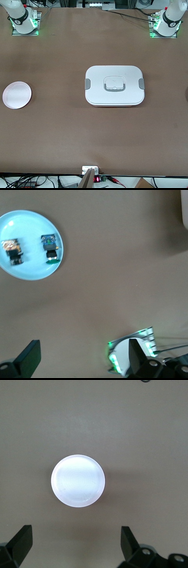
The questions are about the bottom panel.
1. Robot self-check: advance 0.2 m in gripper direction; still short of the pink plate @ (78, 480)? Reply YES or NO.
YES
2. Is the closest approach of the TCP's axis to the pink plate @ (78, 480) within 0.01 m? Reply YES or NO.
NO
